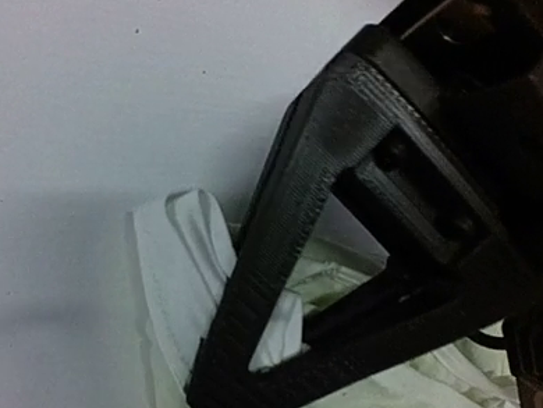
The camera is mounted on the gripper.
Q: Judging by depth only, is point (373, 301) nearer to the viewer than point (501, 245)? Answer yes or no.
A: no
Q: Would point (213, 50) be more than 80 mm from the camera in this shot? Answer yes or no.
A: yes
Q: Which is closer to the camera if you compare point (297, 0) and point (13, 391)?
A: Point (13, 391) is closer to the camera.
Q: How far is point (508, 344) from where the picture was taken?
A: I'd estimate 133 mm.
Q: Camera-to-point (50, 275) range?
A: About 109 mm.
